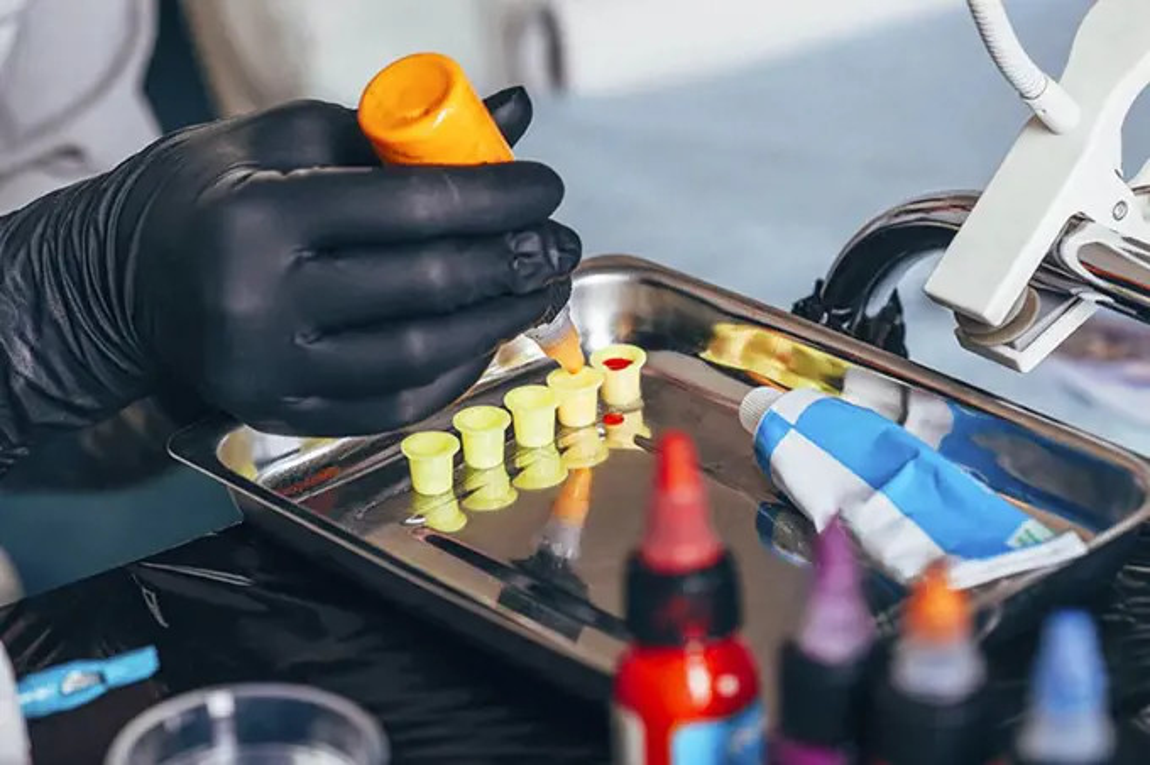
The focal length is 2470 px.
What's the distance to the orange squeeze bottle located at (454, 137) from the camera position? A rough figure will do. 27 inches
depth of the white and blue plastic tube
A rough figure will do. 28 inches
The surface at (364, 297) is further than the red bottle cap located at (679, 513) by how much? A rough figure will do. 7 inches
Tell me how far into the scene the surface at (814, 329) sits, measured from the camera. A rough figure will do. 31 inches
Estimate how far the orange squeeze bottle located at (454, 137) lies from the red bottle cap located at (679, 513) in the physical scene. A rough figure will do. 8 inches
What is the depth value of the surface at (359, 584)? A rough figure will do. 27 inches
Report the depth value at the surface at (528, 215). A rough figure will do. 28 inches
